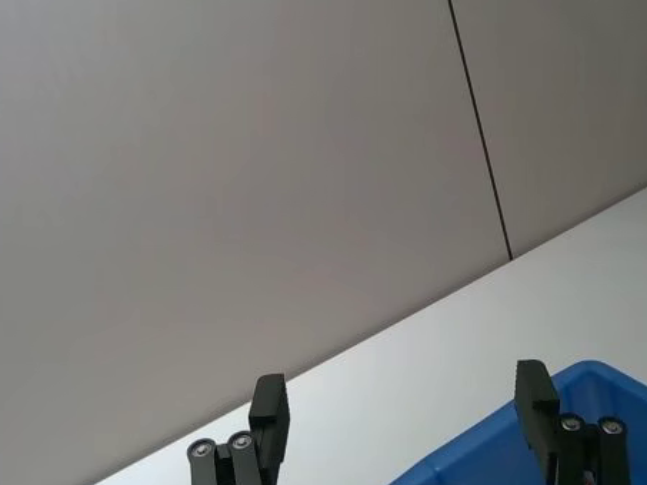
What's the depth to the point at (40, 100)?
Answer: 43.8 cm
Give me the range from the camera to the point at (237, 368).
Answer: 54.5 cm
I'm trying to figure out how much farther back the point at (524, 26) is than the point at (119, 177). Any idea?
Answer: 10.7 cm
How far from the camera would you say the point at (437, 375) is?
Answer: 49.5 cm
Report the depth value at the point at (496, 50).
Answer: 57.2 cm
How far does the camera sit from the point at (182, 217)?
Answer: 49.3 cm
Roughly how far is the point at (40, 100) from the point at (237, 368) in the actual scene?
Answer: 28.4 cm
